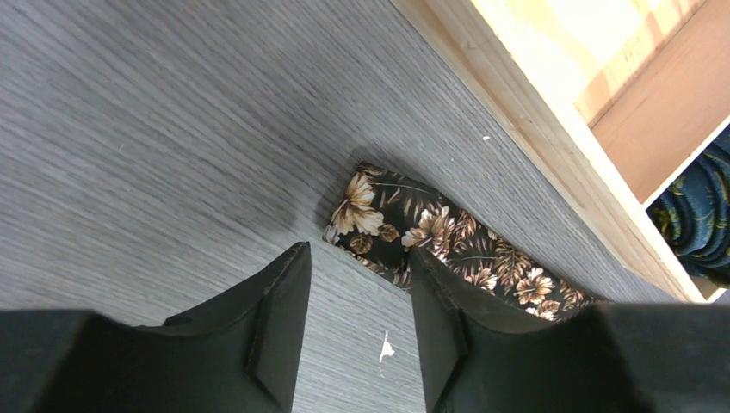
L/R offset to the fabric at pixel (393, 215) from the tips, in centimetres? Roughly 1.4 centimetres to the right.
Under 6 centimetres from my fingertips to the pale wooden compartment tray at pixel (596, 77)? No
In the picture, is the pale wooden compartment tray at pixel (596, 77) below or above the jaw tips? The pale wooden compartment tray at pixel (596, 77) appears above the jaw tips in the picture.
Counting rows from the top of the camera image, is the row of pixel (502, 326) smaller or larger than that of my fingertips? The row number is larger for pixel (502, 326).
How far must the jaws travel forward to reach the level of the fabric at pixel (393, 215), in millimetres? Still 13 millimetres.
